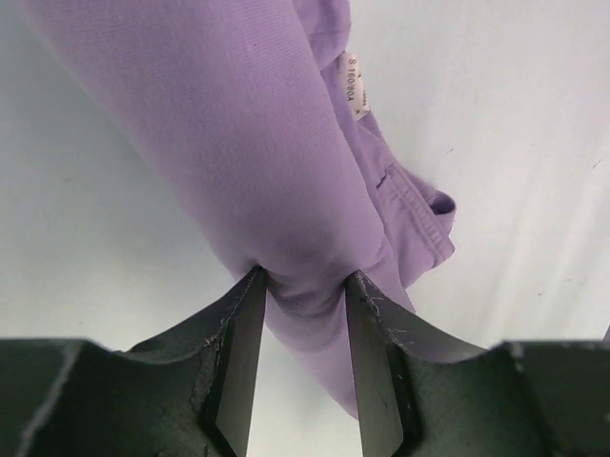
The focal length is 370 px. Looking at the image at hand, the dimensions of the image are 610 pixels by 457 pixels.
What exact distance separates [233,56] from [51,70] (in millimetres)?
63

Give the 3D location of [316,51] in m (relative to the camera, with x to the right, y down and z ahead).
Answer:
(0.005, -0.085, 0.172)

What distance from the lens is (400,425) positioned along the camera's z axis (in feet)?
0.20

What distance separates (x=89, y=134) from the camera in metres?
0.13

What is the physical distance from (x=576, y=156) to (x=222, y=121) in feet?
1.11

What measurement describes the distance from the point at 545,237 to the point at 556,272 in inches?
2.50

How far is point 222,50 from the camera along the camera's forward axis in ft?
0.36

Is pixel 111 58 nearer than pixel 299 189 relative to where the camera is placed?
Yes

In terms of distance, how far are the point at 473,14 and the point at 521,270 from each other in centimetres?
23.0

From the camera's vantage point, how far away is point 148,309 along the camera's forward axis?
16.6 centimetres

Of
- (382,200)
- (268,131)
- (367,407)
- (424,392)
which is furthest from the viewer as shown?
(382,200)

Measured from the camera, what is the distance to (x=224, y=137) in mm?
121

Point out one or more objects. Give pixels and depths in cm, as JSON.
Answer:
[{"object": "small white label", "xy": [351, 85], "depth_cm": 18.6}, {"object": "lavender t-shirt", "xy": [239, 125], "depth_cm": 12.0}]

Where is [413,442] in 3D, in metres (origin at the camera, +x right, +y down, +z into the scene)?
(0.018, 0.036, 0.063)

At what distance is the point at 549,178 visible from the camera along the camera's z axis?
311 millimetres

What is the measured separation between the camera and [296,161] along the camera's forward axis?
130mm

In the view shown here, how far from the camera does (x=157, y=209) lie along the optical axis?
0.15 m

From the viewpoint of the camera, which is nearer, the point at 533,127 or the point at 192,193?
the point at 192,193
